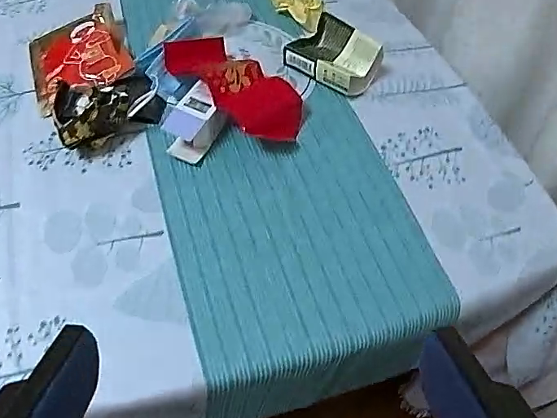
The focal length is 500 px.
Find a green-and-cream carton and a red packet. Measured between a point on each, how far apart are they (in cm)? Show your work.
Green-and-cream carton: pixel (333, 55), depth ~ 57.4 cm
Red packet: pixel (247, 96), depth ~ 49.8 cm
Gap across the image ~ 12.1 cm
Depth gap = 57.4 - 49.8 = 7.6 cm
Straight-line distance = sqrt(gap across the image**2 + depth gap**2) = sqrt(12.1**2 + 7.6**2) = 14.3 cm
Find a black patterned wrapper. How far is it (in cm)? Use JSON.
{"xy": [101, 112], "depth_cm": 45.0}
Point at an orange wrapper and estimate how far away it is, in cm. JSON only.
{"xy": [81, 55], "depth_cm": 52.2}
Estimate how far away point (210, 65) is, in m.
0.506
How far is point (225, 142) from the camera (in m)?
0.502
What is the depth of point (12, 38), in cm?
58.4
